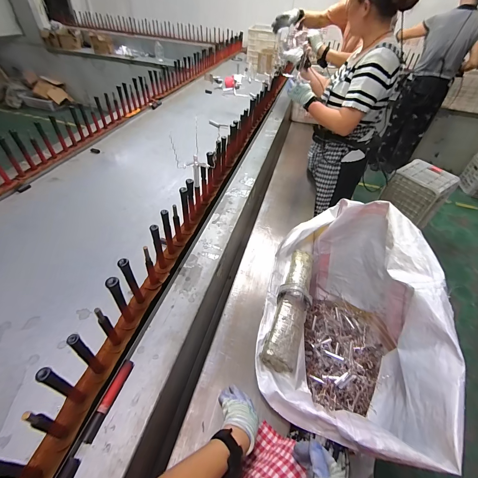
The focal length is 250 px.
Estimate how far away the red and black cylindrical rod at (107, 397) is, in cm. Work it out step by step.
Endpoints: (130, 360), (84, 443)
Real size ≈ 17.3 cm
Size in the image = √((130 - 84)² + (443 - 360)²) = 95 px
Depth = focal length × real size / size in the image = 250 × 17.3 / 95 = 45.5 cm
